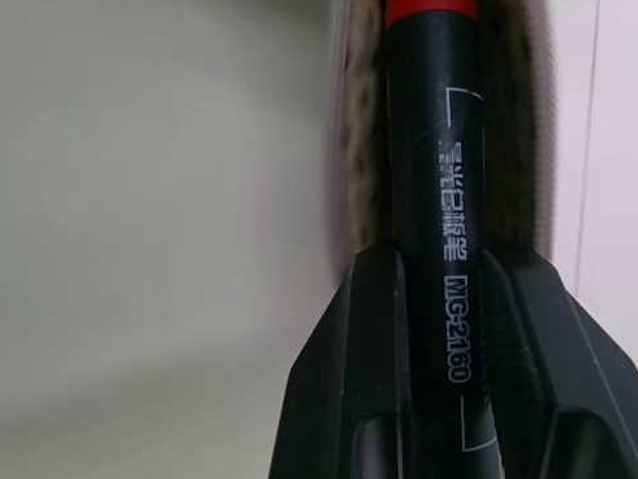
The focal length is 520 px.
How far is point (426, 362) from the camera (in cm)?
8.6
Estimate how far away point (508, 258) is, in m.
0.083
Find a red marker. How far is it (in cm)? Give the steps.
Position in the image: (436, 145)
Edge pixels: (394, 224), (481, 220)
Apparent size = √((481 − 394)² + (224 − 220)²) = 87 px
Physical size ≈ 1.5 cm
Depth = focal length × physical size ÷ apparent size = 520 × 1.5 ÷ 87 = 9.0 cm
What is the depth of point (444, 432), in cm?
8.5
